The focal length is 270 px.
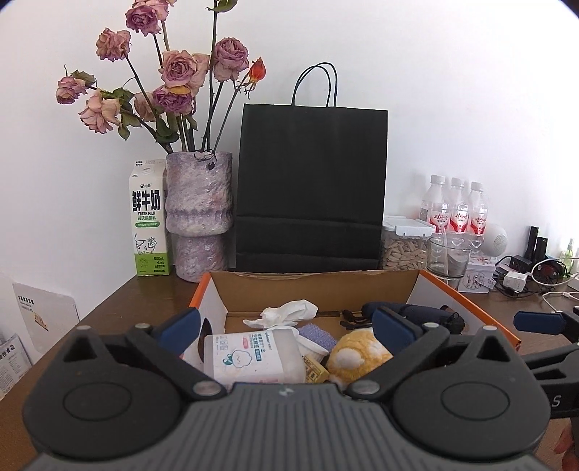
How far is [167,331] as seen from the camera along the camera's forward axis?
102 mm

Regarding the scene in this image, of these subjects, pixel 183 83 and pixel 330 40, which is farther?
pixel 330 40

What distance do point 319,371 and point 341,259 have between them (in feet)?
0.89

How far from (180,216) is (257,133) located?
19.8 cm

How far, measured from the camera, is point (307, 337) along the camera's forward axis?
32.4cm

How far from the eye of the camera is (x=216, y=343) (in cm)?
22.6

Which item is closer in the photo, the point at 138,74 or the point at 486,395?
the point at 486,395

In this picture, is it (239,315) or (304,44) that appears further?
(304,44)

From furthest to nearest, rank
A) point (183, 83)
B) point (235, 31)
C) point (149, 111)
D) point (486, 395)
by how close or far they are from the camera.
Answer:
point (235, 31)
point (149, 111)
point (183, 83)
point (486, 395)

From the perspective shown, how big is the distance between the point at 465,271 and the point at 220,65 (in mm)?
543

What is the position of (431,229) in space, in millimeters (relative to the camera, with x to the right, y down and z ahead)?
(273, -25, 458)

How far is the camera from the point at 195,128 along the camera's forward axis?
0.40m

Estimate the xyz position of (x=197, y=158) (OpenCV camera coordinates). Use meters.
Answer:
(-0.151, -0.142, 0.424)

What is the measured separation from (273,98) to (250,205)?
0.812ft

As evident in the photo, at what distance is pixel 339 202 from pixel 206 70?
0.31m

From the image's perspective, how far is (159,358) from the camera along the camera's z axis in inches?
2.74

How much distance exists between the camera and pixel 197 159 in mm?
424

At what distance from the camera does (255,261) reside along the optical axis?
19.06 inches

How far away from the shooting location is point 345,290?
0.39 meters

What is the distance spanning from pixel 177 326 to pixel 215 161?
0.38 meters

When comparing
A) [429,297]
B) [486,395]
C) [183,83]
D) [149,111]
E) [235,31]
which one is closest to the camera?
[486,395]

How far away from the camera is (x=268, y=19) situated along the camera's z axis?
18.11 inches

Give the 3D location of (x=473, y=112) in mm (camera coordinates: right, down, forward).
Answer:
(471, -330, 502)
